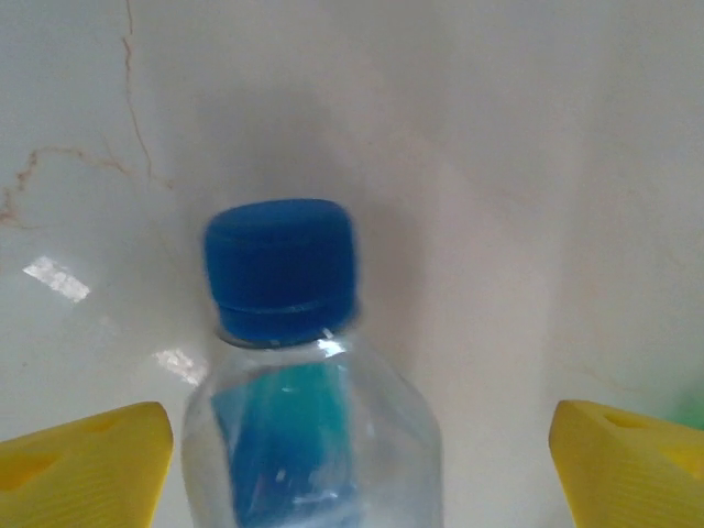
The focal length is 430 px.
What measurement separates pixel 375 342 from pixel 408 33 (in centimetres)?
8.6

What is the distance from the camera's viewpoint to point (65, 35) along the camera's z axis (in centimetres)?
9.5

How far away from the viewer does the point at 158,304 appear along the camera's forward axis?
4.56 inches

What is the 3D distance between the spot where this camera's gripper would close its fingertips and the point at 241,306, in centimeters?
3.8

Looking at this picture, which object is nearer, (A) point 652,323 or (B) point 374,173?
(B) point 374,173

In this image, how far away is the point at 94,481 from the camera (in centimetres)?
7.0

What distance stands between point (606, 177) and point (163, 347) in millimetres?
141

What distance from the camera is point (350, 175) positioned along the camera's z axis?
11.7cm

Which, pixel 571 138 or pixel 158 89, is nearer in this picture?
pixel 158 89

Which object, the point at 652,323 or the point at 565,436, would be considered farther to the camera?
the point at 652,323

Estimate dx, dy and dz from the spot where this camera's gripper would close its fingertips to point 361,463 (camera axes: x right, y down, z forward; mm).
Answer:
(1, 28, 42)

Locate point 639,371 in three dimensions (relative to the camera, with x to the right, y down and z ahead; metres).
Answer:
(0.106, 0.040, 0.159)

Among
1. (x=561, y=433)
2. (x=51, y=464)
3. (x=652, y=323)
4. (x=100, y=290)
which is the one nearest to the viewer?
(x=51, y=464)

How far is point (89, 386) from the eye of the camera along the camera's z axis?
118 mm

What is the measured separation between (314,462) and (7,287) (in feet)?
0.293

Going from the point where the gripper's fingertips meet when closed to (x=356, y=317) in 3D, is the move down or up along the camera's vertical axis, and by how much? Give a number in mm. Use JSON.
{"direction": "up", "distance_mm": 19}

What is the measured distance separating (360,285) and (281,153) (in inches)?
1.69

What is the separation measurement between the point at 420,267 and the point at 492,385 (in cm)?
5.2

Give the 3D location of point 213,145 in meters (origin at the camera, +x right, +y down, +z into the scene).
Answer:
(-0.035, -0.029, 0.108)

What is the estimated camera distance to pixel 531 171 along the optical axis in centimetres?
12.7

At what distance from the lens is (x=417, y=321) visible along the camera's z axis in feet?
0.437

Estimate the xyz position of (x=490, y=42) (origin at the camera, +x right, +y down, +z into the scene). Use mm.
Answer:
(37, -59, 114)

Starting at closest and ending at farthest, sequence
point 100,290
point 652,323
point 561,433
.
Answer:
point 561,433, point 100,290, point 652,323

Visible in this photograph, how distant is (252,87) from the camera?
0.347 ft

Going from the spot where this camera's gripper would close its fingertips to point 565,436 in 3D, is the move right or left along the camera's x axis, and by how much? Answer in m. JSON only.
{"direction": "right", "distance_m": 0.042}

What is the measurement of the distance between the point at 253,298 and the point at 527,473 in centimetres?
12.9

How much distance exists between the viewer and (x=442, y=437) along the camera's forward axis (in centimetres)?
14.8
